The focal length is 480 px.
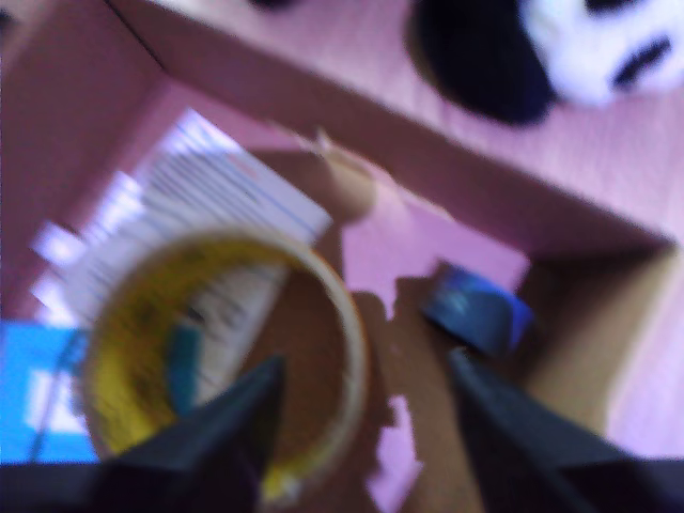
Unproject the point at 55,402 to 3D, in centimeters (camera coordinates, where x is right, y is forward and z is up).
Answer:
(-11.8, 19.2, -5.4)

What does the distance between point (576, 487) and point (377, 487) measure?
118 mm

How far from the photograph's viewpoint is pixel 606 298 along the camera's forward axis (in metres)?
0.143

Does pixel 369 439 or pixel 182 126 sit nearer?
pixel 369 439

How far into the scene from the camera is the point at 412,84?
203mm

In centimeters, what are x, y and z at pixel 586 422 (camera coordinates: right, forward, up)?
(5.8, 12.1, -3.9)

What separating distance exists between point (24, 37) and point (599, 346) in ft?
0.631

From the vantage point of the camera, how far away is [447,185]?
165 millimetres

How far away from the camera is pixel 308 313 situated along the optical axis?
0.618ft

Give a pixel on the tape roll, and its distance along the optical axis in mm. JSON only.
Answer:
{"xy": [129, 322], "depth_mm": 158}

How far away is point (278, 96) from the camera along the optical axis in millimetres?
172

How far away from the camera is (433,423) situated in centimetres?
17.9

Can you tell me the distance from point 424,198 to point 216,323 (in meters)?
0.096

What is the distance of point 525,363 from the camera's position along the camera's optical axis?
0.583 ft

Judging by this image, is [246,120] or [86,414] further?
[246,120]

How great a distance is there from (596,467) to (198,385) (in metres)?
0.153

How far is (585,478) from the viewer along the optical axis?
6.9 centimetres

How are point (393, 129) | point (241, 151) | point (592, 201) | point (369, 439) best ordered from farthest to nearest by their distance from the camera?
1. point (241, 151)
2. point (369, 439)
3. point (393, 129)
4. point (592, 201)
